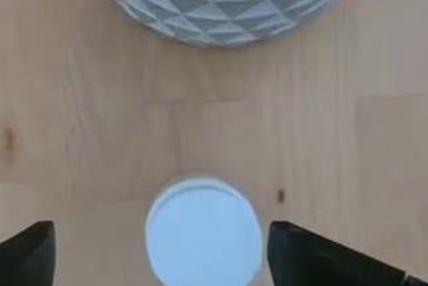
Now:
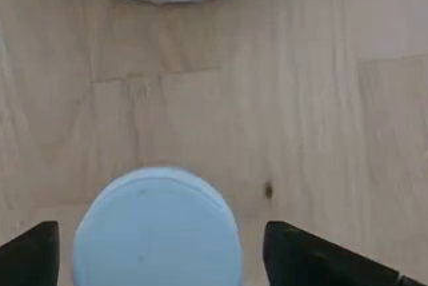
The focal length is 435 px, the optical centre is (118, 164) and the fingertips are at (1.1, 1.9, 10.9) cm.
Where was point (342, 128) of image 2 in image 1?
[341, 149]
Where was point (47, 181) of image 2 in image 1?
[107, 181]
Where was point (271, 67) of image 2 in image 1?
[287, 100]
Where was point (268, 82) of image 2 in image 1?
[285, 112]
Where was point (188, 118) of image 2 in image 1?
[220, 137]
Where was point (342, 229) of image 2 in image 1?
[338, 227]
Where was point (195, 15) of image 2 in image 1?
[230, 58]
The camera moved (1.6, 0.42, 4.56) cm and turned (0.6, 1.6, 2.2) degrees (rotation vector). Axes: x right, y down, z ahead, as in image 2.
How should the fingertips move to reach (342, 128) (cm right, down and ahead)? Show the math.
Match in image 1: (341, 149)
Lens distortion: small, but the point shifts too little to triangulate reliably
Estimated depth ~ 15.2 cm
Right of the camera = (x - centre x) * depth / focal length = (342 - 118) * 15.2 / 435 = 7.8 cm
Down from the camera = (y - centre y) * depth / focal length = (128 - 164) * 15.2 / 435 = -1.3 cm
From the fingertips = (right, down, depth) - fingertips = (7.8, -1.3, 15.2) - (1.1, 1.9, 10.9) = (6.7, -3.2, 4.3) cm
Is that point where the fingertips would close? no
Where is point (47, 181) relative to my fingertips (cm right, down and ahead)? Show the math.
Match in image 1: (107, 181)
Lens distortion: small
Corrected for the turn = (107, 181) rotated by (-0.6, -1.6, -2.2) degrees = (96, 186)
Parallax in x = 96 - 47 = 49 px
Pixels from centre = 96 - 118 = -22 px
Depth = (focal length * move right - pixels from centre * move ahead) / parallax = (435 * 1.6 - (-22) * 4.56) / 49 = (696 - (-100.32)) / 49 = 796.32 / 49 = 16.3 cm
Right of the camera = (x - centre x) * depth / focal length = (47 - 118) * 16.3 / 435 = -2.7 cm
Down from the camera = (y - centre y) * depth / focal length = (181 - 164) * 16.3 / 435 = 0.6 cm
From the fingertips = (right, down, depth) - fingertips = (-2.7, 0.6, 16.3) - (1.1, 1.9, 10.9) = (-3.8, -1.3, 5.4) cm
Is that point where the fingertips would close? no
